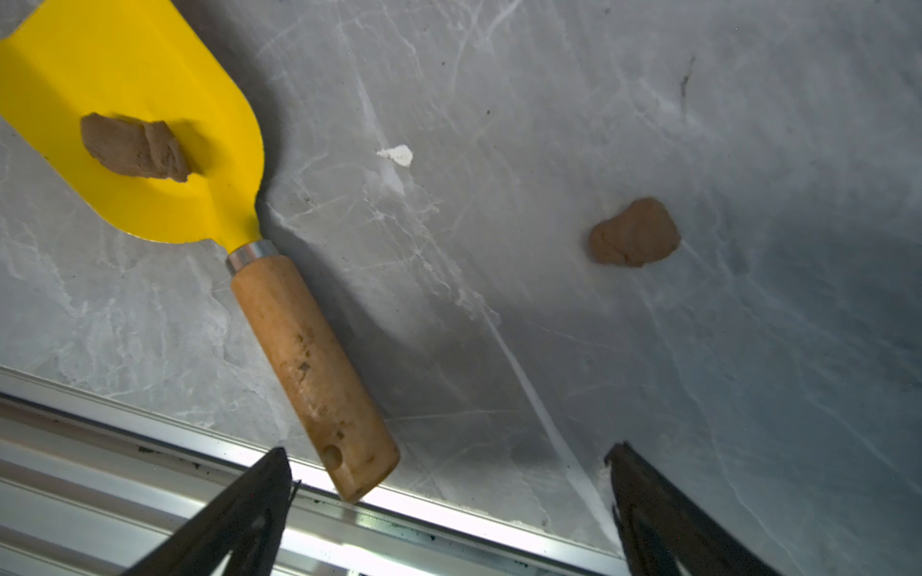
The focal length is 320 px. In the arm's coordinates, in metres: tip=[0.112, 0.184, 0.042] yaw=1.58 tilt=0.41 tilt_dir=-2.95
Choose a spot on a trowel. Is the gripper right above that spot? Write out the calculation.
Trowel: pixel (150, 60)
Spot straight below the gripper: (459, 411)
Gap right in the picture ≈ -0.113 m
Gap up in the picture ≈ 0.124 m
Picture right, in the arm's axes = (cos(yaw), sin(yaw)) = (cos(1.58), sin(1.58)) = (-0.009, 1.000)
Picture up, in the arm's axes = (-sin(yaw), cos(yaw)) = (-1.000, -0.009)
Move = gap right × picture right + gap up × picture up = -0.113 × (-0.009, 1.000) + 0.124 × (-1.000, -0.009) = (-0.123, -0.114) m
New position = tip + move = (0.112, 0.184) + (-0.123, -0.114) = (-0.011, 0.070) m
Length of the move = √((-0.123)² + (-0.114)²) = 0.168 m
Lined up (within 0.02 m)? 0.168 ≥ 0.02, so no
